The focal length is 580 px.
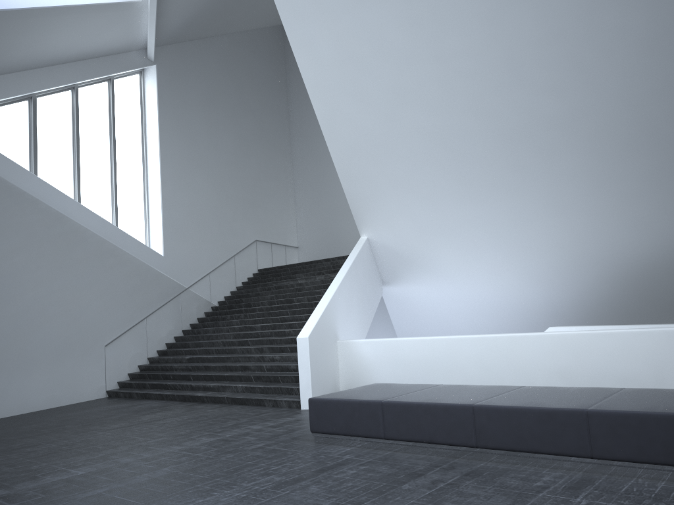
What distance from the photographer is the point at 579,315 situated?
13.8 metres

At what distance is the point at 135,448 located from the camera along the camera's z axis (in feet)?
25.8

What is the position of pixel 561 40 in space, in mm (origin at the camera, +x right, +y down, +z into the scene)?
(3360, -3174, 8726)

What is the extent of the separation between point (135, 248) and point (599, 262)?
11679 millimetres

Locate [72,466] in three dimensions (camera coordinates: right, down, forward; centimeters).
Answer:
(-321, 259, 706)

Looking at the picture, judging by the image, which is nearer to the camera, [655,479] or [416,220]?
[655,479]

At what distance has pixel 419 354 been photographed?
427 inches

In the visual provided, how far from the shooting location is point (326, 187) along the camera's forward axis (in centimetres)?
2408

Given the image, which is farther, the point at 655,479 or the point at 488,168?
the point at 488,168

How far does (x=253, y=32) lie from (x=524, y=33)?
1675 centimetres

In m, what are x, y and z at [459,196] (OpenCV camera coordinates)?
(2.67, -1.23, 12.72)

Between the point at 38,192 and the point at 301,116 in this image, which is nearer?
the point at 38,192

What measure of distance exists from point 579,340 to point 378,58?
6.09m

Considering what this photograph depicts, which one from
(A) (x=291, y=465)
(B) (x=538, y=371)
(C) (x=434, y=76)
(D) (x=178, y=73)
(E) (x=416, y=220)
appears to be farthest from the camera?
(D) (x=178, y=73)

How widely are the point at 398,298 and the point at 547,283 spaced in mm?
5401

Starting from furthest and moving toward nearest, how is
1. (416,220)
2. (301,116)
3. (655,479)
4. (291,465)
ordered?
(301,116) → (416,220) → (291,465) → (655,479)

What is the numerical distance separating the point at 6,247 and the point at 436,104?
9453mm

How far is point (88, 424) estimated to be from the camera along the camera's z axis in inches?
406

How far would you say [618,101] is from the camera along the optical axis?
9.03m

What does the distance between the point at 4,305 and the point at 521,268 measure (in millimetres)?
11411

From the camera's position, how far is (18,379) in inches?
489

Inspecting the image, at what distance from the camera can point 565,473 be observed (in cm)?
533

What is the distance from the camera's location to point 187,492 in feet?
18.4
